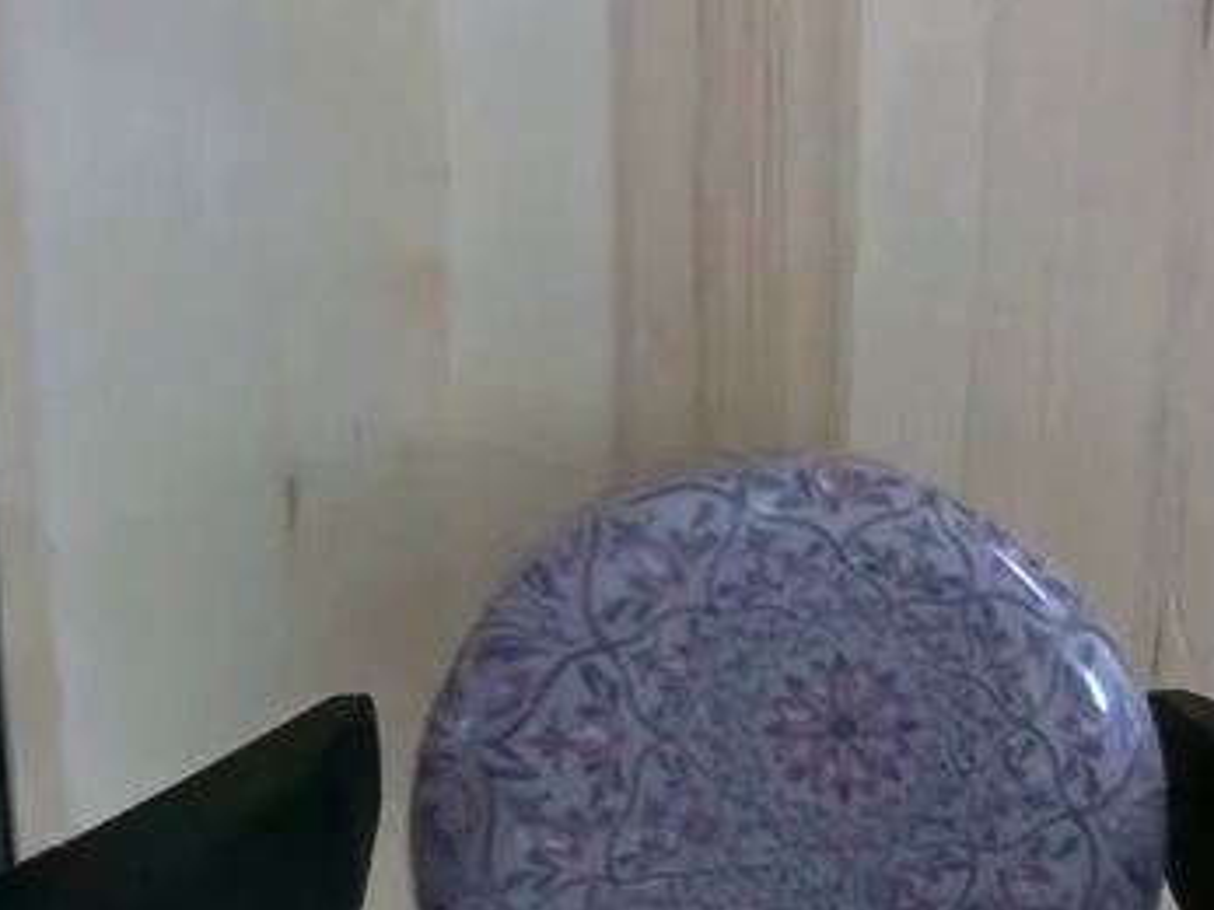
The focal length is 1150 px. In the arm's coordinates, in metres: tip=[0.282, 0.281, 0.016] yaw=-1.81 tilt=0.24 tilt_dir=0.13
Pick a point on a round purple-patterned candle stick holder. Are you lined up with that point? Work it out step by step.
Round purple-patterned candle stick holder: at (771, 810)
Where the gripper would land: (792, 755)
Offset right in the image: about -0.002 m
Offset up in the image: about 0.001 m
Image right, in the arm's axes = (cos(yaw), sin(yaw)) = (cos(-1.81), sin(-1.81)) = (-0.237, -0.972)
Image up, in the arm's axes = (-sin(yaw), cos(yaw)) = (0.972, -0.237)
Move = offset right * image right + offset up * image up = -0.002 * (-0.237, -0.972) + 0.001 * (0.972, -0.237) = (0.001, 0.002) m
Target = tip + move = (0.282, 0.281) + (0.001, 0.002) = (0.283, 0.283) m
Distance to move = sqrt(0.001^2 + 0.002^2) = 0.002 m
Lined up (within 0.02 m)? 0.002 < 0.02, so yes
